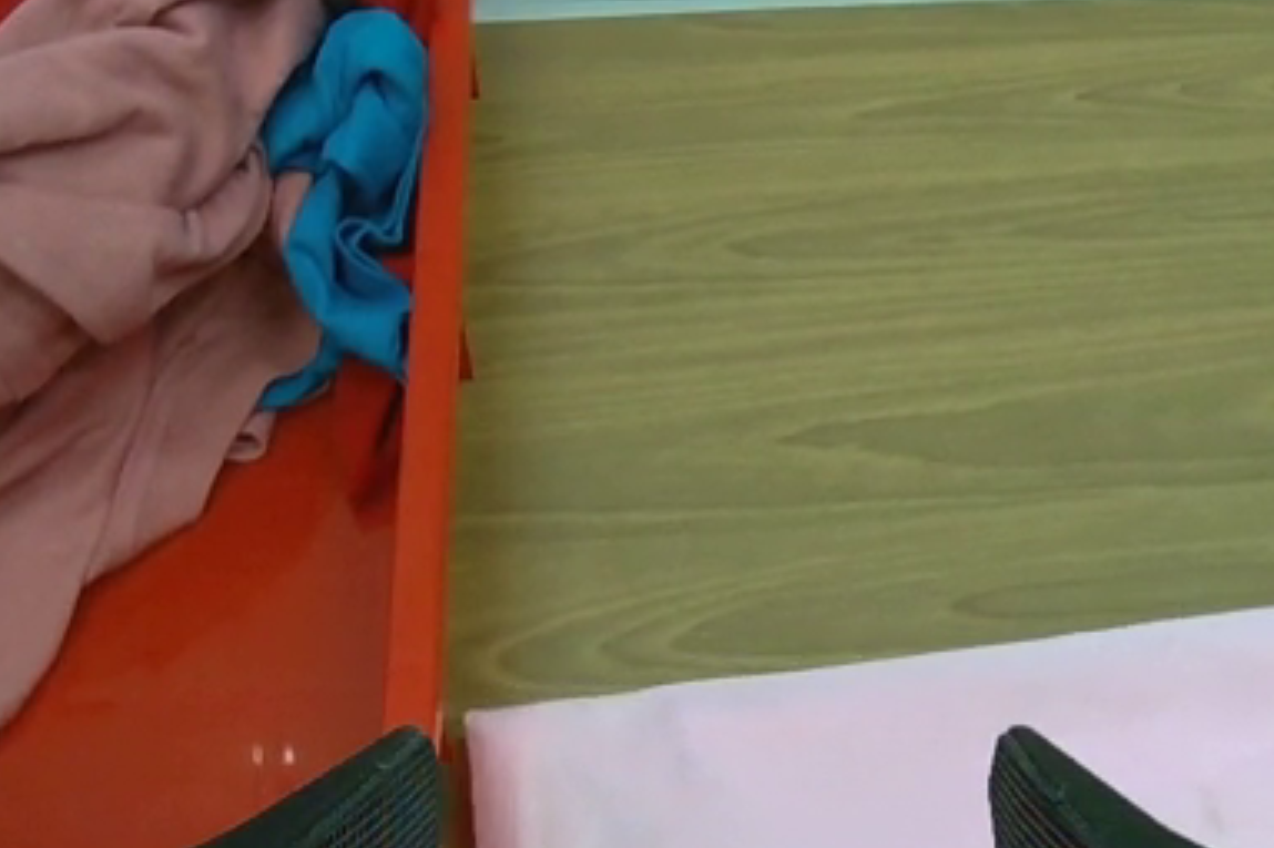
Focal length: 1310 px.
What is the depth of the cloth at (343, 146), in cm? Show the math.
Real size ≈ 11.9 cm
Opposite edges: (331, 380), (350, 14)
Size in the image = √((350 - 331)² + (380 - 14)²) = 366 px
Distance from the camera = focal length · real size / size in the image = 1310 · 11.9 / 366 = 42.6 cm
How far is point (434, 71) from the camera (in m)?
0.44
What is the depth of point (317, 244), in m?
0.42
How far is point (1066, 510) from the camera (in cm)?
46.1
